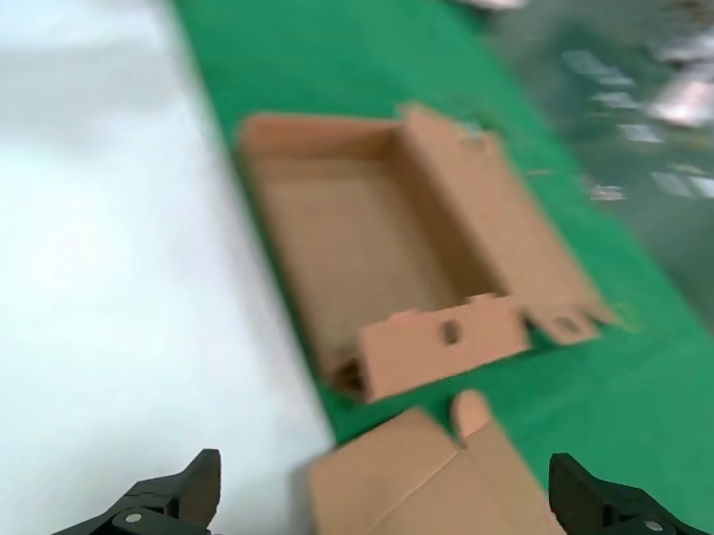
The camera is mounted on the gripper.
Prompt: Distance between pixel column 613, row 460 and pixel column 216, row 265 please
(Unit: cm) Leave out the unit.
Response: 40.6

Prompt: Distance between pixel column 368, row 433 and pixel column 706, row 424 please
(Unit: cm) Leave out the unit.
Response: 44.4

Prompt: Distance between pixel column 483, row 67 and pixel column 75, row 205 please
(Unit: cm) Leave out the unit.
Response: 70.0

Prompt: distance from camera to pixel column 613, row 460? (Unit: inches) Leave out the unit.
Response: 17.1

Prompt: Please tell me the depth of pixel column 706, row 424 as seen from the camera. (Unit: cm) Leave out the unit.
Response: 51.7

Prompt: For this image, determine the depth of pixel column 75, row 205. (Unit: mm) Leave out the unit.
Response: 336

